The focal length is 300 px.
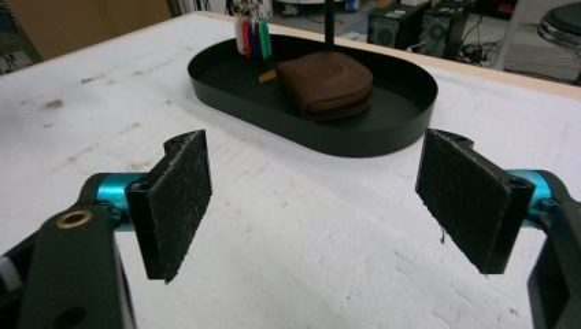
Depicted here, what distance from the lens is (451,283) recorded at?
0.17 meters

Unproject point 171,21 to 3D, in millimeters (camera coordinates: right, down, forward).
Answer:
(-247, -298, 618)

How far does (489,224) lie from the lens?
0.250ft

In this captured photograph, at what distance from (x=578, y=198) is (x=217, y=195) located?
263mm

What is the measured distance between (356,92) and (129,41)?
472mm

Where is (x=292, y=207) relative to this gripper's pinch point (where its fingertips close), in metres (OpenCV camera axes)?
(-0.007, 0.026, 0.110)

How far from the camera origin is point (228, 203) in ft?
0.76

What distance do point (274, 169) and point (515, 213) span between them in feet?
0.64

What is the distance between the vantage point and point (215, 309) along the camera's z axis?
172mm

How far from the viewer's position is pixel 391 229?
202 mm

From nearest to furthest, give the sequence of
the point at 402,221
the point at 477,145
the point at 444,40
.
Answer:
the point at 402,221
the point at 477,145
the point at 444,40

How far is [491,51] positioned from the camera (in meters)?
1.70

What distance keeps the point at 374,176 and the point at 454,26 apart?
162.2 cm

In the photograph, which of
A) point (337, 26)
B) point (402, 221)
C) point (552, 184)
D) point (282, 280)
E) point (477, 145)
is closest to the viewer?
point (552, 184)

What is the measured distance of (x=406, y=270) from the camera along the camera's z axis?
17.9 cm

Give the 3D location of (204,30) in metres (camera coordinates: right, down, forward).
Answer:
(-0.159, -0.249, 0.554)

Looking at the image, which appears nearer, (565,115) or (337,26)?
(565,115)

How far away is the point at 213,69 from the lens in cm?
41.5

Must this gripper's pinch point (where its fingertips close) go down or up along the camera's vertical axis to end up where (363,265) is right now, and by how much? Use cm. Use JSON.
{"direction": "down", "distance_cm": 5.6}

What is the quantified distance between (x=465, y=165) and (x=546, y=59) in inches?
86.47

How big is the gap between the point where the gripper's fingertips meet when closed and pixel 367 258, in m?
0.10

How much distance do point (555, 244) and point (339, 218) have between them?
0.15 metres

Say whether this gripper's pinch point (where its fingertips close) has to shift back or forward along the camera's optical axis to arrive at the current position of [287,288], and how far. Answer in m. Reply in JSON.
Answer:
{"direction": "forward", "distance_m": 0.065}

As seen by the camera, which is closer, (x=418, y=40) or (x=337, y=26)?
(x=418, y=40)

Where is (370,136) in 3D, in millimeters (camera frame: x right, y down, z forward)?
(65, -22, 240)

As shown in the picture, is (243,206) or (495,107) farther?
(495,107)

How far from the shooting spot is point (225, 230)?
8.33 inches
